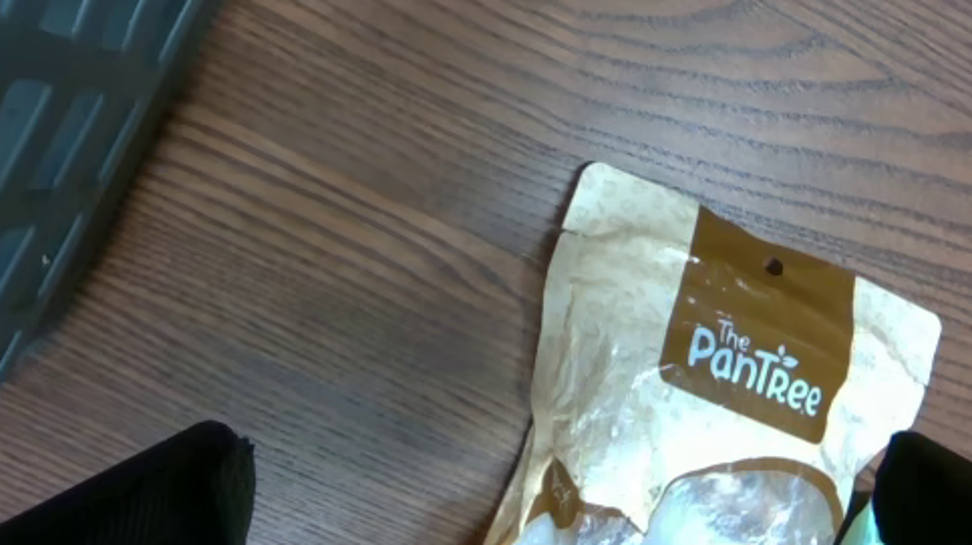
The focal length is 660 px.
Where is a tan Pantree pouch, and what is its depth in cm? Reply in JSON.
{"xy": [735, 362], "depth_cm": 21.4}
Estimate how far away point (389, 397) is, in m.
0.237
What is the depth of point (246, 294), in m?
0.229
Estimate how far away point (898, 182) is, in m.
0.248
